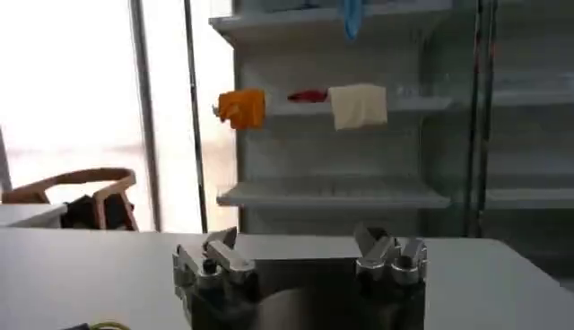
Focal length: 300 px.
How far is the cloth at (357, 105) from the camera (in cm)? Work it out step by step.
True size ≈ 19.4 cm
Edges: (332, 108), (385, 102)
Size in pixels = √((385 − 332)² + (108 − 102)²) = 53 px
Distance from the camera = focal length × true size / size in pixels = 300 × 19.4 / 53 = 109.8 cm
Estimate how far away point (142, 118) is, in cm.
190.7
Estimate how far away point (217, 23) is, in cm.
120.0
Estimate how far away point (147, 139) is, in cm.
192.1
